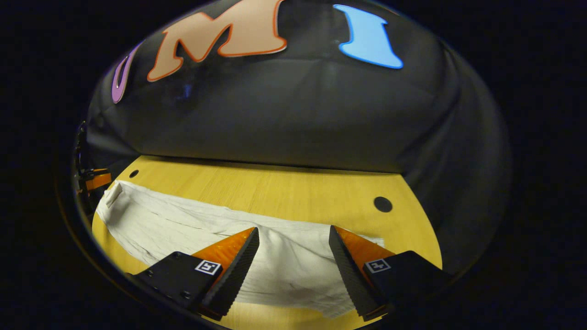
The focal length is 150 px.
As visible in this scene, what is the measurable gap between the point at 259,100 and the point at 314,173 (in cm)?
26.0

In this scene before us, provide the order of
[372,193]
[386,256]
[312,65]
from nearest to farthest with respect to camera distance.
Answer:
[386,256] → [312,65] → [372,193]

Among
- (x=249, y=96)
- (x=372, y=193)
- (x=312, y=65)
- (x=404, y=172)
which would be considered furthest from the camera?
(x=404, y=172)

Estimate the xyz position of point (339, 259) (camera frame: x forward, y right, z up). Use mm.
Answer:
(96, 38, -84)

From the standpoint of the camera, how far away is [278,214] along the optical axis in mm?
287

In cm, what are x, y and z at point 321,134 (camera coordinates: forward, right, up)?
(34.5, 6.8, 9.5)

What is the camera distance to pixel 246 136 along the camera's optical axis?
35.0cm

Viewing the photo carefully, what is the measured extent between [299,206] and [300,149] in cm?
16.1

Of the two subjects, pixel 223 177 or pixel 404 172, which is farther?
pixel 404 172

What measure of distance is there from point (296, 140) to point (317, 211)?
0.196 metres

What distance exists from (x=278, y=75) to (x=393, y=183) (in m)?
0.459

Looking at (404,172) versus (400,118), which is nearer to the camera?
(400,118)

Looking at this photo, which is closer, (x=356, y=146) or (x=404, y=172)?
(x=356, y=146)

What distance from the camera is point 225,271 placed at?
6.3 centimetres

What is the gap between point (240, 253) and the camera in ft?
0.296

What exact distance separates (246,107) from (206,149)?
7.61 inches

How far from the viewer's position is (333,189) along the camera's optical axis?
13.93 inches

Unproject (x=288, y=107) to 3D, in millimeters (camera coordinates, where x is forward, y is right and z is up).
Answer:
(302, -13, 154)

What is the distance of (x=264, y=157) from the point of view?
39.6 centimetres

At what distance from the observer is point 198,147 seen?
375mm

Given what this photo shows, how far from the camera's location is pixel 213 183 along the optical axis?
35.1cm

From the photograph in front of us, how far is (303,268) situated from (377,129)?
1.290 feet

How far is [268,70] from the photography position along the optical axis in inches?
9.61
